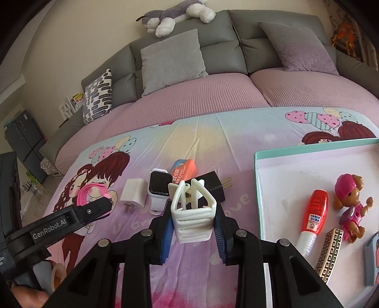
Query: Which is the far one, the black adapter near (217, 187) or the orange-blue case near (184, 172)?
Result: orange-blue case
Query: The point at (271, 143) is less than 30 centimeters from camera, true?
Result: yes
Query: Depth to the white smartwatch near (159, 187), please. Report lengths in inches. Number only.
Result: 7.1
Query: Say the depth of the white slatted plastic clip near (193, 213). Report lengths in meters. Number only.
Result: 0.099
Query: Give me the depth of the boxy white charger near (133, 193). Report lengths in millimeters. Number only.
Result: 210
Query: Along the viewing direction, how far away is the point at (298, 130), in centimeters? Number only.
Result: 21.4
